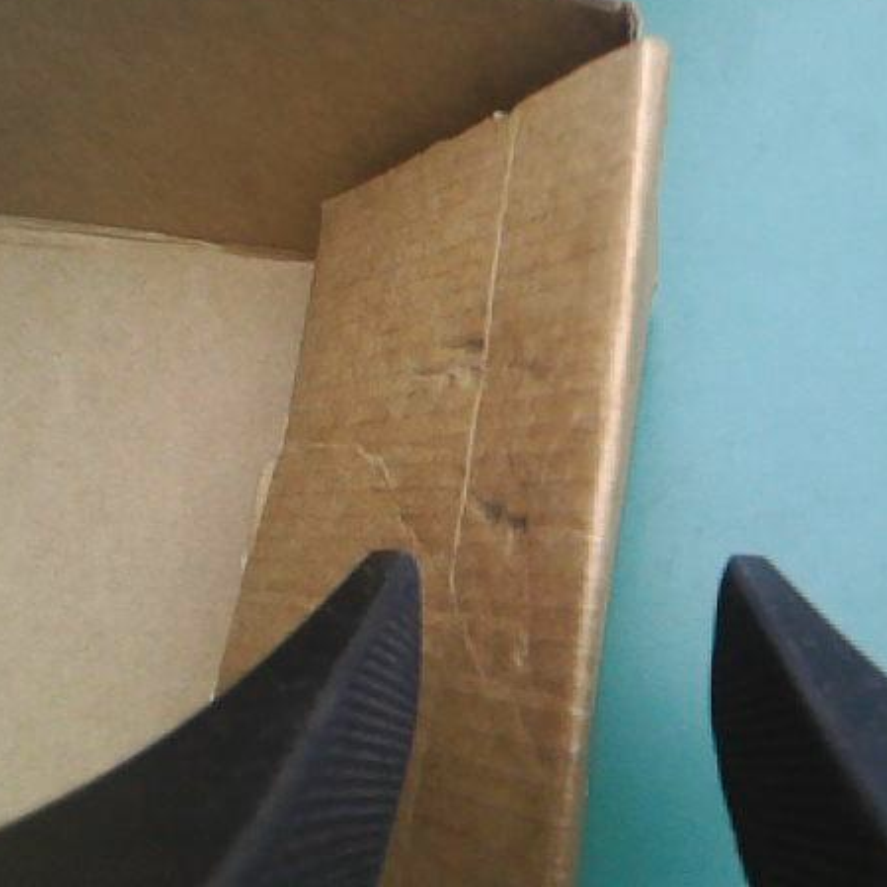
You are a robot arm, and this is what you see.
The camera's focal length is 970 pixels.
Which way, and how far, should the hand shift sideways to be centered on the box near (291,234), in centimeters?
Just about 6.9 cm left.

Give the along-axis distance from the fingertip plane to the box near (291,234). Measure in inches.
About 5.6 in, forward only.

